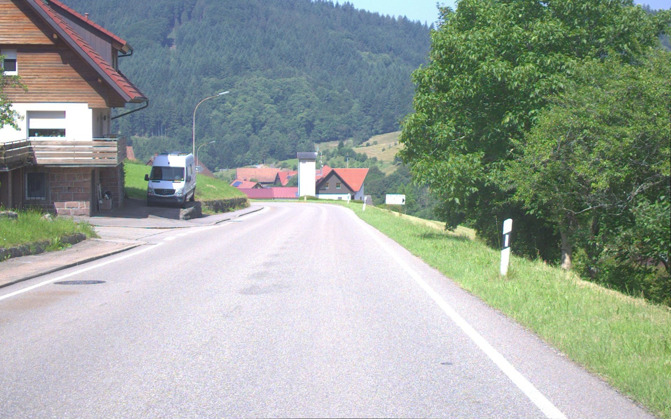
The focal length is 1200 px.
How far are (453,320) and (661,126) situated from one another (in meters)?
11.4

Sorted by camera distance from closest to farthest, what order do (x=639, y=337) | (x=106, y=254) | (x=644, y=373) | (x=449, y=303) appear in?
(x=644, y=373), (x=639, y=337), (x=449, y=303), (x=106, y=254)

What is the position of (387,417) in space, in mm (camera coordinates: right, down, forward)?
(356, 1385, 7878)

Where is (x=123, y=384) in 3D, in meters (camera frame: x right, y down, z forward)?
(-1.61, 1.36, 9.18)

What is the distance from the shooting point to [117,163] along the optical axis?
51.6 meters

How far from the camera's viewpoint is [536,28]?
110 feet

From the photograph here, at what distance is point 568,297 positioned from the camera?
15.5m

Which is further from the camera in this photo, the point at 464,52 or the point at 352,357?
the point at 464,52

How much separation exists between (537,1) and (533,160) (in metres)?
5.71

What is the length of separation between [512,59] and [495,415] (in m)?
25.0

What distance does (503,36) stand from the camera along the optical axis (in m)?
31.4

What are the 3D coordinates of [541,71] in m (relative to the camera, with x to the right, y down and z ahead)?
(5.38, -3.45, 30.94)

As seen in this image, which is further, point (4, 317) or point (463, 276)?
point (463, 276)

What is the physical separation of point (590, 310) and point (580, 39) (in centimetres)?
1991

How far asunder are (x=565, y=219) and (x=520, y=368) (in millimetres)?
19587

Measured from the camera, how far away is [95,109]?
52.3 metres

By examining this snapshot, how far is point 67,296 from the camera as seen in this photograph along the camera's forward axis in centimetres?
1676

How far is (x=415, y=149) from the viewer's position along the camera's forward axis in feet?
109

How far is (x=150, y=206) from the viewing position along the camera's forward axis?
58.8 metres

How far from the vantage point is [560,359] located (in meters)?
10.7

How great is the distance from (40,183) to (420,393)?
45923 millimetres

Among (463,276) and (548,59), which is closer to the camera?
(463,276)

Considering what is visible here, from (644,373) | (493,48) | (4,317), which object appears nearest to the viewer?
(644,373)
